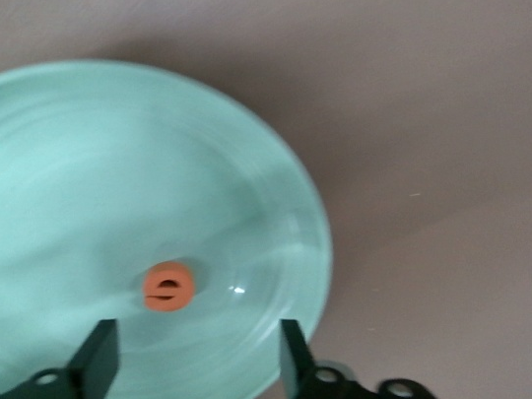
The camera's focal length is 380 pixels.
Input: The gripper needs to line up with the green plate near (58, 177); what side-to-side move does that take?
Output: Close to 61 mm left.
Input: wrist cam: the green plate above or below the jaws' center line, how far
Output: A correction of 68 mm up.
